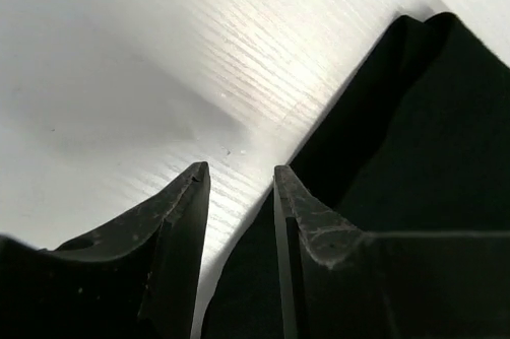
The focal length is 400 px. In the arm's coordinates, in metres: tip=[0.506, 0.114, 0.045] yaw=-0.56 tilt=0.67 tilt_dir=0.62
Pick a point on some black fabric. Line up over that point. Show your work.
Black fabric: pixel (435, 140)
Where the gripper would land: (226, 154)
Offset right in the image ~ 0.099 m
Offset up in the image ~ 0.001 m
Image right, in the arm's axes = (cos(yaw), sin(yaw)) = (cos(-0.56), sin(-0.56)) = (0.847, -0.531)
Image up, in the arm's axes = (-sin(yaw), cos(yaw)) = (0.531, 0.847)
Move = offset right * image right + offset up * image up = 0.099 * (0.847, -0.531) + 0.001 * (0.531, 0.847) = (0.084, -0.052) m
Target = tip + move = (0.506, 0.114) + (0.084, -0.052) = (0.590, 0.062) m
Distance to move = sqrt(0.084**2 + (-0.052)**2) = 0.099 m
Lined up already (within 0.02 m)? 0.099 >= 0.02, so no
